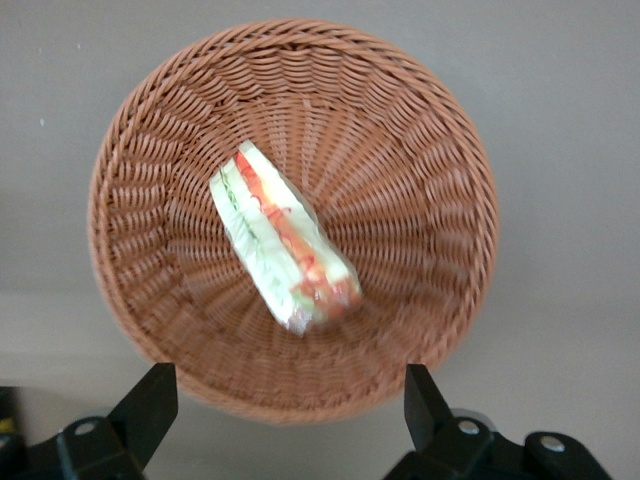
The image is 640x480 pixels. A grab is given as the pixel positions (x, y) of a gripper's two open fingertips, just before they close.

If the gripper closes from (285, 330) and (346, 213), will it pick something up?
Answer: Yes

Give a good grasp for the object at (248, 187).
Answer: [[247, 303], [342, 215]]

